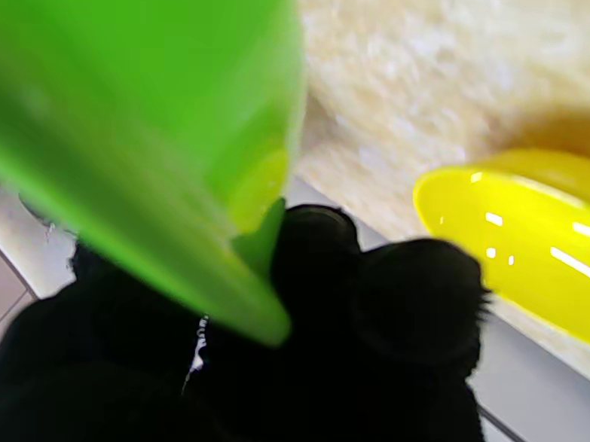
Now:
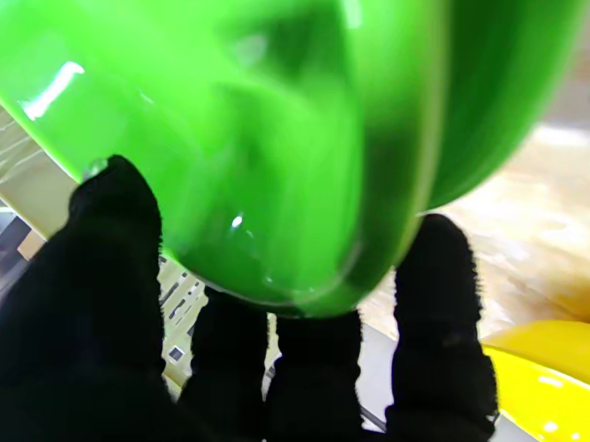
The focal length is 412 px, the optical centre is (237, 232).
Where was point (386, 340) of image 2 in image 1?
hidden
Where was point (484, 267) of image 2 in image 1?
[464, 104]
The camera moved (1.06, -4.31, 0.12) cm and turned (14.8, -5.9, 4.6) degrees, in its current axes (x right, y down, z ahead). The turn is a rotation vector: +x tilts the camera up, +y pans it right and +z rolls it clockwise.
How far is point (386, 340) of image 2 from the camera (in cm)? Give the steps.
In image 1: hidden, so can't triangulate
Depth by eye ≈ 54.7 cm
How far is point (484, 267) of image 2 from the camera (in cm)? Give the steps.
In image 1: (464, 104)
Lens distortion: small
Without the rotation = (464, 104) rotated by (-14.8, 5.9, -4.6) degrees = (502, 191)
Shift in y = 191 - 267 = -76 px
Pixels from centre = 191 - 232 = -41 px
Depth = (focal length × move down - pixels from centre × move ahead) / shift = (412 × (-4.31) - (-41) × 0.12) / (-76) = (-1775.72 - (-4.92)) / (-76) = -1770.8 / (-76) = 23.3 cm
